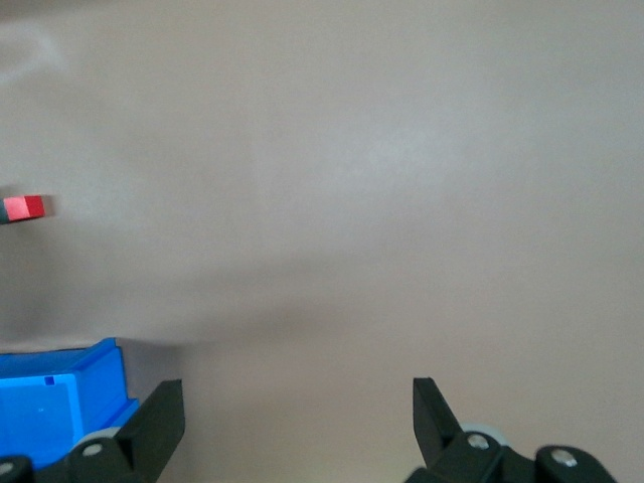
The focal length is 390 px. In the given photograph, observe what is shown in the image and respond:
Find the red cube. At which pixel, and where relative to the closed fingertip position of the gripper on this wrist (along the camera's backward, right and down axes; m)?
(25,209), offset (-0.463, -0.475, -0.114)

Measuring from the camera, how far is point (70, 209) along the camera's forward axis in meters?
0.67

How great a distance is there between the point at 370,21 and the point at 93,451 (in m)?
0.67

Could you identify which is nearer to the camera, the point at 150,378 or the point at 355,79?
the point at 355,79

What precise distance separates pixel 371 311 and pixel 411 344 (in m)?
0.09

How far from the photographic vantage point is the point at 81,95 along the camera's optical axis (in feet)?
2.11

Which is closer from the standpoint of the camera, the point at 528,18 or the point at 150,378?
the point at 528,18

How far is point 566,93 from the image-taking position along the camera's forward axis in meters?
0.62

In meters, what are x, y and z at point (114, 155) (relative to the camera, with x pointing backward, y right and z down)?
(-0.653, -0.355, -0.148)

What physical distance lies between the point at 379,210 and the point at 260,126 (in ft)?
0.79

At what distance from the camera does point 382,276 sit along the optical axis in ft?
2.17

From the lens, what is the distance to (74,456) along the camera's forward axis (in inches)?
3.99

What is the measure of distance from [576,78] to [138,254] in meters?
0.78

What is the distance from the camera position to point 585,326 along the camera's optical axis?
65.7cm

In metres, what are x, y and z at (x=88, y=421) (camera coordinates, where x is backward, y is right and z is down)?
(-0.565, -0.347, 0.261)

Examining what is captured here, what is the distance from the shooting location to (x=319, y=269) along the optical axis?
66.2 cm

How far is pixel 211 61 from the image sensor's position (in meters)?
0.63
